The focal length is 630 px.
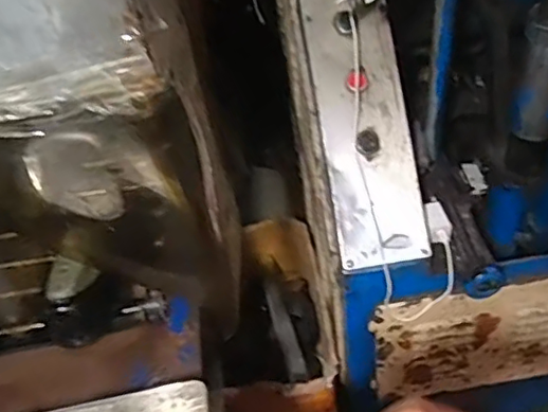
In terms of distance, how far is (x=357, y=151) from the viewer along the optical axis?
0.889m

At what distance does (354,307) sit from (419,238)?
0.492 feet

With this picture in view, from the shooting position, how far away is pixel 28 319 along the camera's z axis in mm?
815

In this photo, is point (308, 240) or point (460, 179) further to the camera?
point (308, 240)

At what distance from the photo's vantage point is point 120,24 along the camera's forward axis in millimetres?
492

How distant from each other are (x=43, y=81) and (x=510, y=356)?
0.890 meters

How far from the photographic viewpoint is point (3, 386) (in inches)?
30.12

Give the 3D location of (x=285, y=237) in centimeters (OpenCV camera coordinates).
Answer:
(2.4, 6.5, 130.0)

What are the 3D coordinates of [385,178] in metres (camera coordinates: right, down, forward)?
(0.161, -0.040, 0.891)

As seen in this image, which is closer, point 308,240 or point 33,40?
point 33,40

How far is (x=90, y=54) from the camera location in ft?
1.672

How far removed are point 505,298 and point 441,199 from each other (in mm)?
183

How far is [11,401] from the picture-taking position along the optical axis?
29.43 inches

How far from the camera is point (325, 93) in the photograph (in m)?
0.897

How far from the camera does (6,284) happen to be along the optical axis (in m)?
0.779

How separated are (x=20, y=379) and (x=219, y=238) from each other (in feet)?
0.944

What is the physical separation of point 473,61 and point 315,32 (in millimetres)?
492

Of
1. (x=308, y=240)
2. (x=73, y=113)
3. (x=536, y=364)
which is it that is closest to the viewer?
(x=73, y=113)

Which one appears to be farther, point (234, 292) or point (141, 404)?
point (234, 292)

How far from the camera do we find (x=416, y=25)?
1.128 m

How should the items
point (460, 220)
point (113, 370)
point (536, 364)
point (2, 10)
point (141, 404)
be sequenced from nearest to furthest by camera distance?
point (2, 10) → point (141, 404) → point (113, 370) → point (460, 220) → point (536, 364)

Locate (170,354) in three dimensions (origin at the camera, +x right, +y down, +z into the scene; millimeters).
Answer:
(-122, 176, 764)

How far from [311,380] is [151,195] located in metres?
0.554
